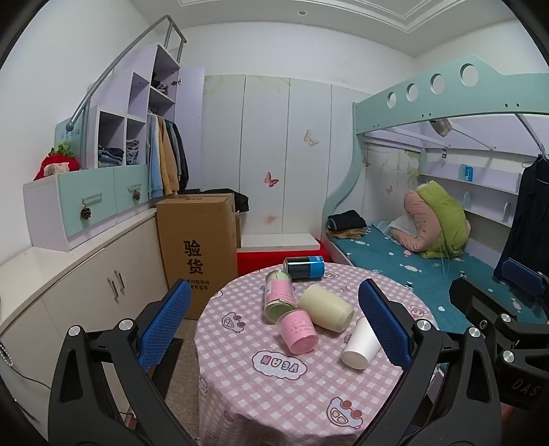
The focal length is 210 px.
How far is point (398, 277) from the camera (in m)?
1.07
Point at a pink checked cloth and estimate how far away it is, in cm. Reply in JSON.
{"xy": [260, 395], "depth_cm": 24.1}
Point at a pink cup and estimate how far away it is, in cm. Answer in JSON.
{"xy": [297, 330], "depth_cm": 33.0}
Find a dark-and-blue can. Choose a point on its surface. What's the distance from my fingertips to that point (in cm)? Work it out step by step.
Where the fingertips would meet: at (274, 275), depth: about 13.1 cm
Dark-and-blue can: at (303, 268), depth: about 57.1 cm
Ahead = object depth - fingertip depth = 57.1 - 13.1 = 44.0 cm
Right of the fingertips: about 7.9 cm
Down from the fingertips: about 9.8 cm
Straight-line distance = sqrt(ahead^2 + right^2 + down^2) = sqrt(44.0^2 + 7.9^2 + 9.8^2) = 45.8 cm
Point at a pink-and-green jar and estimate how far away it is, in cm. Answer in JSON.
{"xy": [278, 296], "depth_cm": 41.6}
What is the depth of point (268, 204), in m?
1.86
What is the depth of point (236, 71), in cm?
151.7
